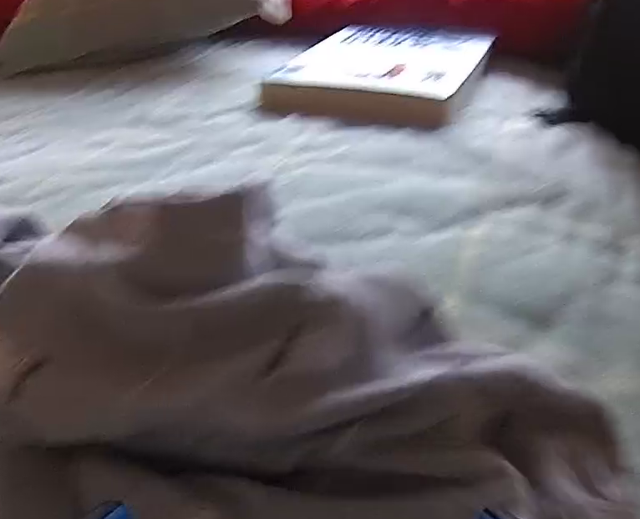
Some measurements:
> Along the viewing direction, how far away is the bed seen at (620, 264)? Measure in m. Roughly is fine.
The distance between the lens and the bed seen at (620, 264) is 0.37 metres.
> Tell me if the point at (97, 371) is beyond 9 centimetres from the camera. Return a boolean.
True
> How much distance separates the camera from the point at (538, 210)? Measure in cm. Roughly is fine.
The point at (538, 210) appears at a camera distance of 42 centimetres.
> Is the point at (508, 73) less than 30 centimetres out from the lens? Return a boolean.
False
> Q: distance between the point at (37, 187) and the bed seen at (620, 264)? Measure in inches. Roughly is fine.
The vector from the point at (37, 187) to the bed seen at (620, 264) has a length of 17 inches.
